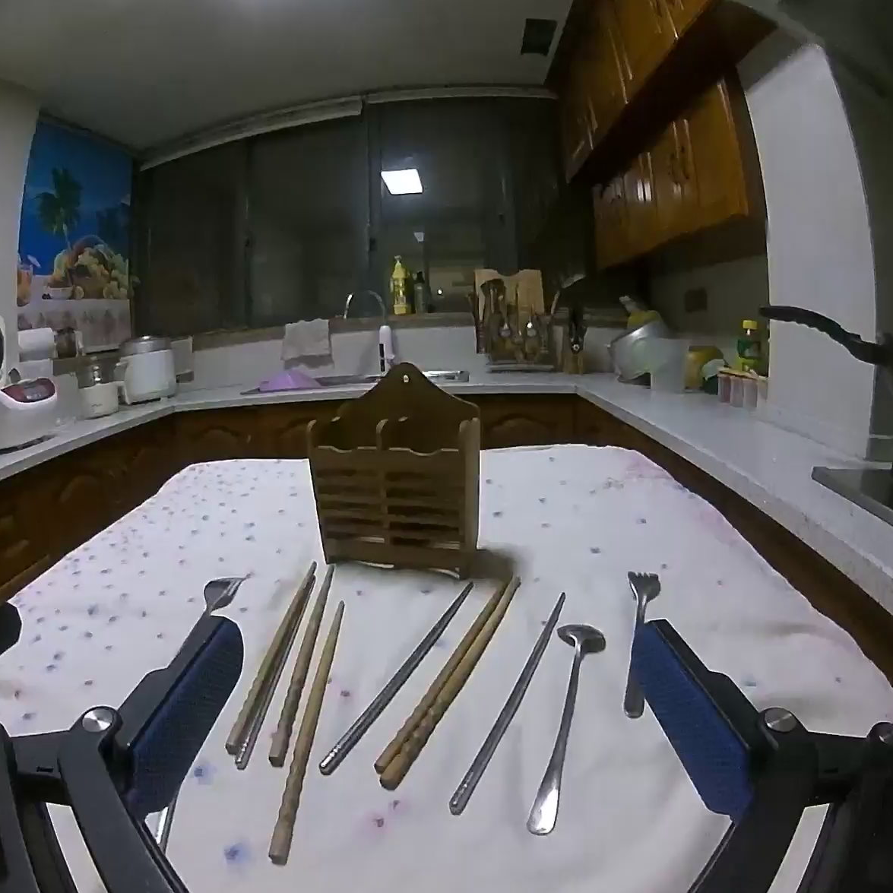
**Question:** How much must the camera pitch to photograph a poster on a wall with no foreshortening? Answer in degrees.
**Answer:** 14

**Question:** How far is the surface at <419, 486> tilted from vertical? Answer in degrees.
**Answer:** 0

